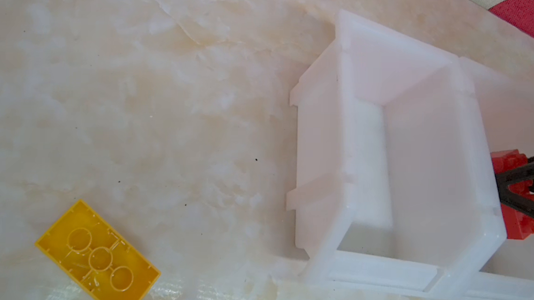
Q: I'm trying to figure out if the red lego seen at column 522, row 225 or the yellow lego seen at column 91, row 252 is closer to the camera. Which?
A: That would be the yellow lego.
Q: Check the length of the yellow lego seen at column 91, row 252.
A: Maybe 2.5 inches.
